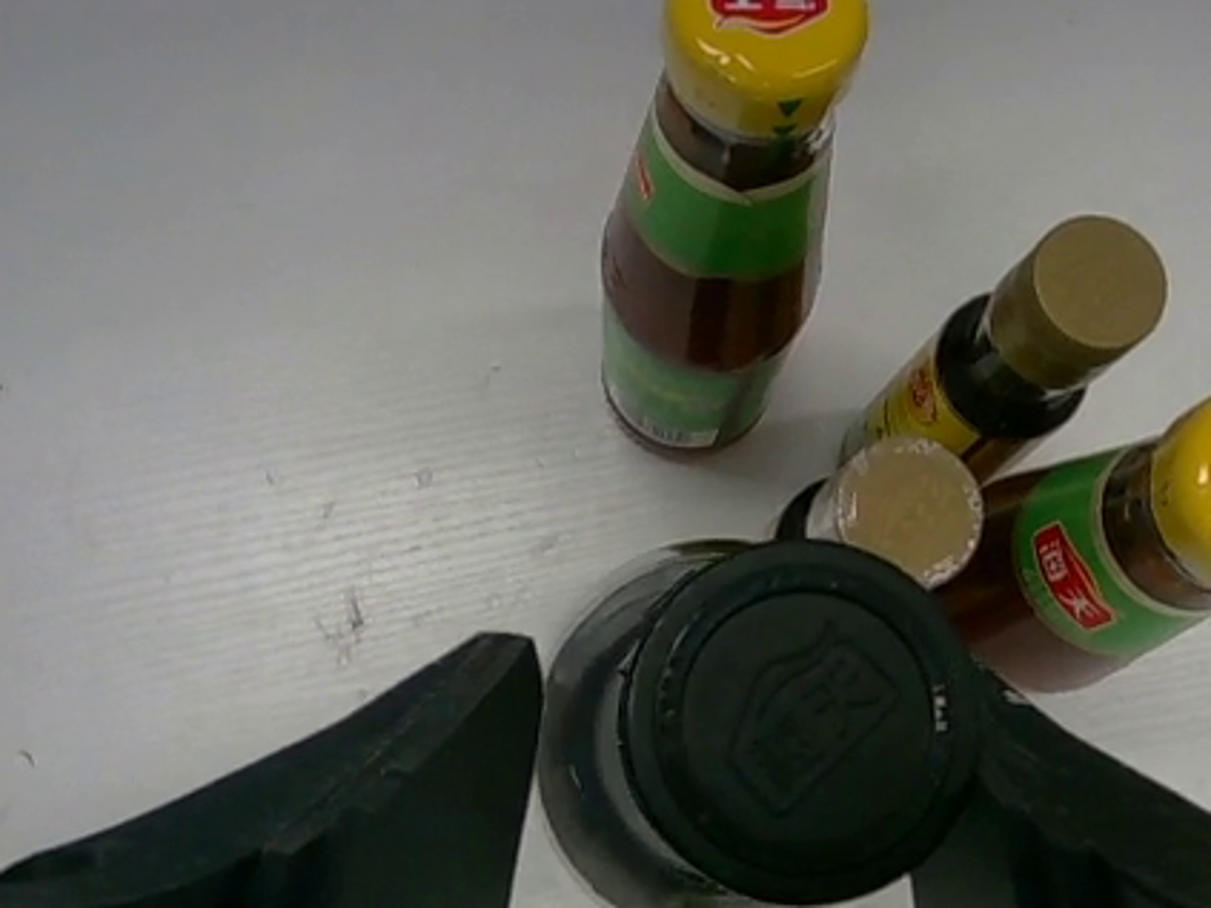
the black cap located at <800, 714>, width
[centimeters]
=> 3.1 cm
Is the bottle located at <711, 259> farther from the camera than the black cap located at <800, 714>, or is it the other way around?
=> the bottle
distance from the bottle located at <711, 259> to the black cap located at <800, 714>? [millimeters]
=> 147 mm
